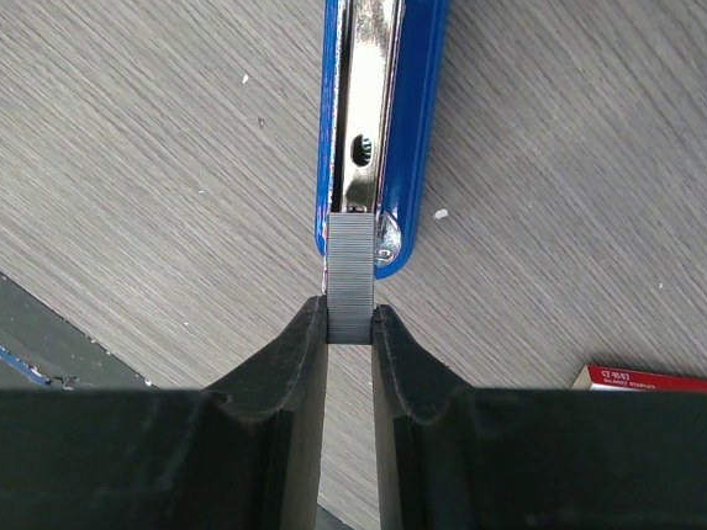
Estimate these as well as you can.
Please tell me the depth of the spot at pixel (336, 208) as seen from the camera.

About 0.130 m from the camera.

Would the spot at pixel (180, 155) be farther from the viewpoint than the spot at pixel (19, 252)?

no

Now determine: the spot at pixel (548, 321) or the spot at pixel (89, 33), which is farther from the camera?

Looks like the spot at pixel (548, 321).

